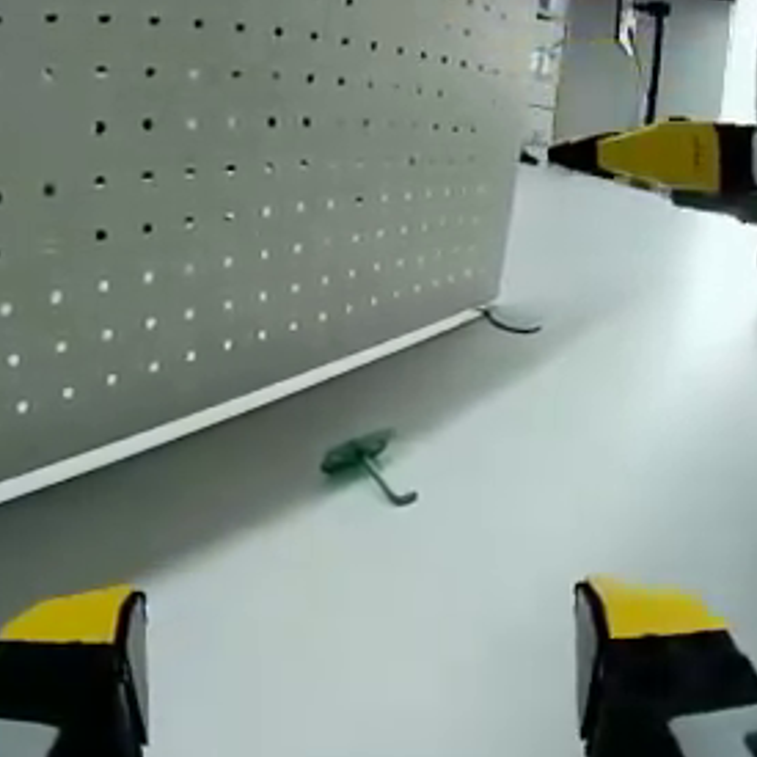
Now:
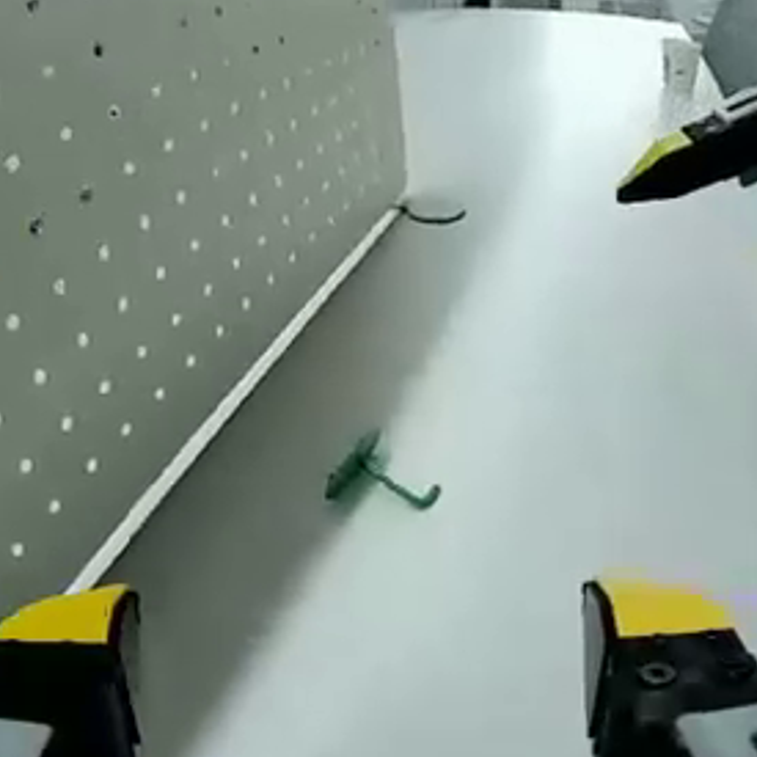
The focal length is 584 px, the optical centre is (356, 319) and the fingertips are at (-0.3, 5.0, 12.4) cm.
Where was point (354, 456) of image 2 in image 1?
[353, 445]
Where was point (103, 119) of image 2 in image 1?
[261, 129]
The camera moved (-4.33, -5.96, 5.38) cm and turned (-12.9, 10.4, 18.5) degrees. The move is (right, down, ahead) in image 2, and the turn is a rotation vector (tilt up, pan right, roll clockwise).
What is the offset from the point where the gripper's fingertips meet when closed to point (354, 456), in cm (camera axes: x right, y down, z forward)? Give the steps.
In image 1: (353, 445)
Lens distortion: small
With the camera's turn undone = (353, 445) rotated by (12.9, -10.4, -18.5) degrees = (267, 326)
Disparity in y = 326 - 456 = -130 px
Pixels from centre = 326 - 319 = 7 px
Depth = (focal length * move down - pixels from centre * move ahead) / disparity = (584 * (-5.96) - 7 * 5.38) / (-130) = (-3480.64 - 37.66) / (-130) = -3518.3 / (-130) = 27.1 cm
Right of the camera = (x - centre x) * depth / focal length = (354 - 356) * 27.1 / 584 = -0.1 cm
Down from the camera = (y - centre y) * depth / focal length = (456 - 319) * 27.1 / 584 = 6.4 cm
From the fingertips = (right, down, depth) - fingertips = (-0.1, 6.4, 27.1) - (-0.3, 5.0, 12.4) = (0.2, 1.4, 14.7) cm
Would the fingertips close on that exact spot? no
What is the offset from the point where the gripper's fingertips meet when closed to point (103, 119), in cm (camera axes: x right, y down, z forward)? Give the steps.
In image 1: (261, 129)
Lens distortion: too large to triangulate
Depth by eye ≈ 20.5 cm
Right of the camera ≈ -10.0 cm
Down from the camera ≈ -7.9 cm
From the fingertips = (right, down, depth) - fingertips = (-10.0, -7.9, 20.5) - (-0.3, 5.0, 12.4) = (-9.7, -12.9, 8.1) cm
Would the fingertips close on that exact spot? no
